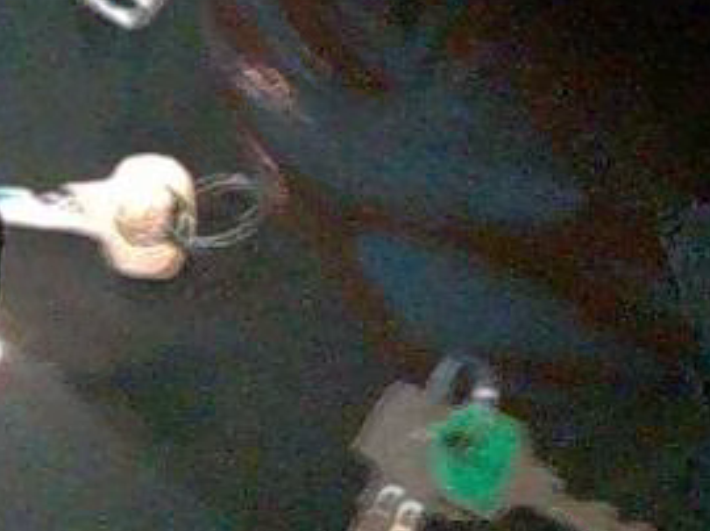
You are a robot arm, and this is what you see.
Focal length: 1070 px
(1) Do you see a green-headed key anywhere? Write 1 for yes and 0 for no.
Solution: 1
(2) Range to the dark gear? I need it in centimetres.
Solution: I don't see a dark gear.
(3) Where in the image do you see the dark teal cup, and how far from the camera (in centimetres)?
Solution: There isn't a dark teal cup in this view.
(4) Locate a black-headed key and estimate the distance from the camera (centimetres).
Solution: I can't find the black-headed key in this picture.
(5) Depth reading at pixel 437,106? I need it in centimetres.
Solution: Somewhere near 26.1cm.
(6) What is the depth value of the white-headed key? I need it in centimetres.
Solution: Close to 22.6cm.
